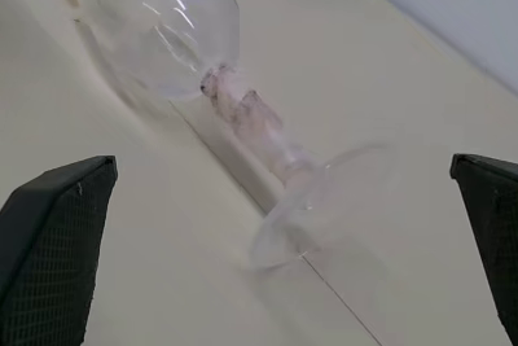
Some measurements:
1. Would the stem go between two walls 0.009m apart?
no
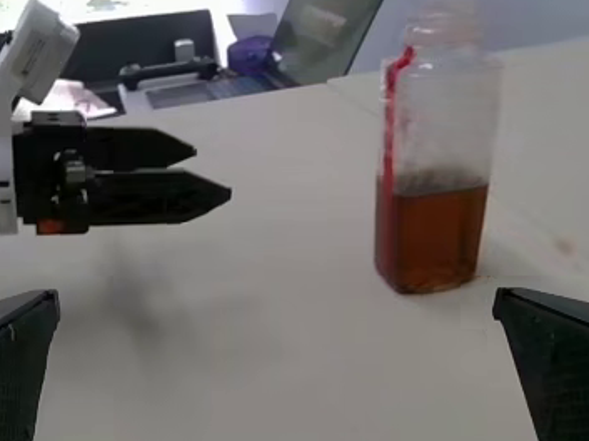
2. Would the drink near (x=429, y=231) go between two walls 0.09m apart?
yes
